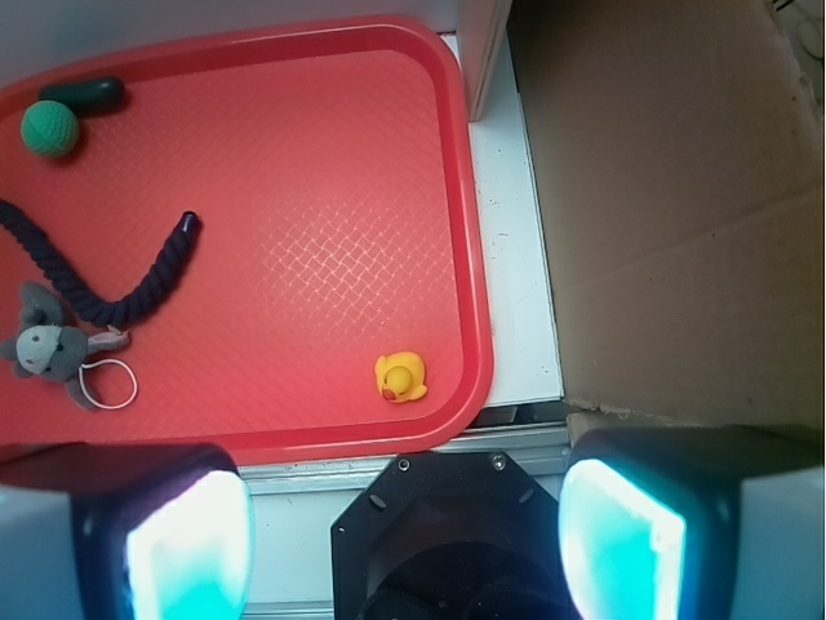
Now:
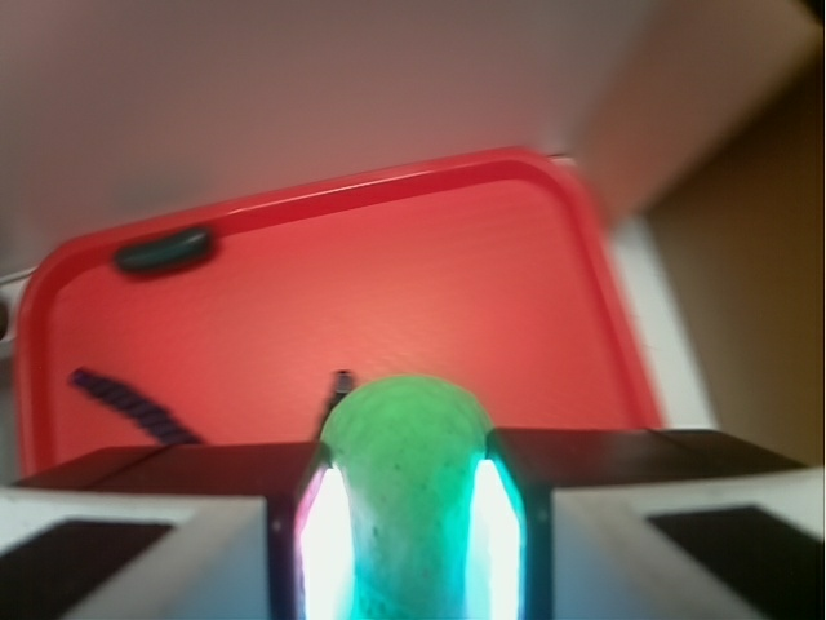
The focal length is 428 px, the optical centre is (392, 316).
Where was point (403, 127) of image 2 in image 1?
out of view
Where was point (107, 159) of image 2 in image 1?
out of view
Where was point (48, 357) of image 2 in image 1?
out of view
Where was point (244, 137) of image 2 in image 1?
out of view
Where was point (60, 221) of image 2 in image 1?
out of view
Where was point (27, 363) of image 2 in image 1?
out of view
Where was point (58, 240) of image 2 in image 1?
out of view
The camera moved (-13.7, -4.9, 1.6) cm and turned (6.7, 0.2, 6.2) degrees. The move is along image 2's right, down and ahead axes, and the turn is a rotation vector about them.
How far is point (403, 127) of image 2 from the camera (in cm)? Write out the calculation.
Same point in image 1: out of view, so can't triangulate
Depth ~ 27.2 cm
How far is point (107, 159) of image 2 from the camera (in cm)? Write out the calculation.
Same point in image 1: out of view, so can't triangulate
Depth ~ 24.8 cm
